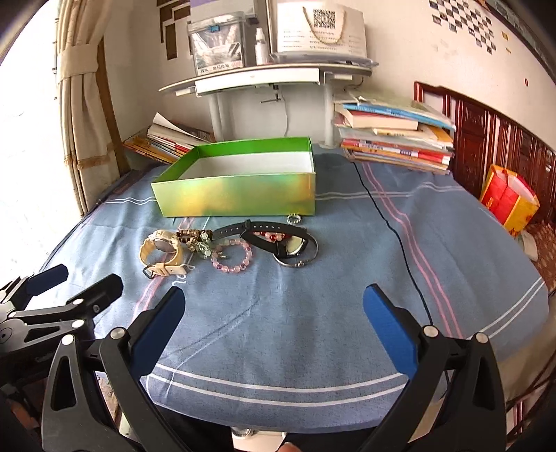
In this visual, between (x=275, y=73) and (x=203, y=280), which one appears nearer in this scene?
(x=203, y=280)

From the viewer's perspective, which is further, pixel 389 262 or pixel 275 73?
pixel 275 73

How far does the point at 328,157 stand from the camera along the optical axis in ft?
1.66

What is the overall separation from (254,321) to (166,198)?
0.846ft

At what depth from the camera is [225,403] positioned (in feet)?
0.42

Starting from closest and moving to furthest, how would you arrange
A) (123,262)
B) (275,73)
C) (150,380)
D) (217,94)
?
(150,380) → (123,262) → (275,73) → (217,94)

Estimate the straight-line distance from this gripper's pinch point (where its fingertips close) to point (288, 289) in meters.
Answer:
0.10

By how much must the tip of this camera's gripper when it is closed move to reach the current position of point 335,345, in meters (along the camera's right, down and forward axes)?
(0.055, 0.073, 0.040)

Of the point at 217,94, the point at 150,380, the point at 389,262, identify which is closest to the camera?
the point at 150,380

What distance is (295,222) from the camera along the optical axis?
315 mm

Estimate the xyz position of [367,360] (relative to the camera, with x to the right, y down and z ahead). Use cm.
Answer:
(8.3, 12.0, 15.1)

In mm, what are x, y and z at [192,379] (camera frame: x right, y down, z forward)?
(-75, 139, 146)

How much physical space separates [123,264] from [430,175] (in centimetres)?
65.8

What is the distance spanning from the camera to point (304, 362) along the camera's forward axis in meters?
0.16

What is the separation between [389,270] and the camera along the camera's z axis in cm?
22.8

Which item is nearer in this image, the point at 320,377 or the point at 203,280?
the point at 320,377

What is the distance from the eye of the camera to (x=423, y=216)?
297mm

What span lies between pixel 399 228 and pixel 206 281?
0.27 meters

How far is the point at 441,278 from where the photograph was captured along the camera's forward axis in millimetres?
204

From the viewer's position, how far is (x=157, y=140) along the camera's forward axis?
53.5 cm

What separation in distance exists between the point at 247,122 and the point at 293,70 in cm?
35.8

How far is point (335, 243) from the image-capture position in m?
0.28

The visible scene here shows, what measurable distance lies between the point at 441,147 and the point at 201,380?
619mm

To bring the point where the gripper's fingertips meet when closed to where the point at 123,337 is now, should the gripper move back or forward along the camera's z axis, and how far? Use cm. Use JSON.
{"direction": "back", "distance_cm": 7.1}

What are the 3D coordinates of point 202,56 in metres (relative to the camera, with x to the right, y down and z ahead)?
(-0.185, -0.433, 0.396)

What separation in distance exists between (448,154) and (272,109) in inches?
21.23

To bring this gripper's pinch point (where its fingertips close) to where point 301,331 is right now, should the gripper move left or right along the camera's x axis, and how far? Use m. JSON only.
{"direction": "right", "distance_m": 0.024}
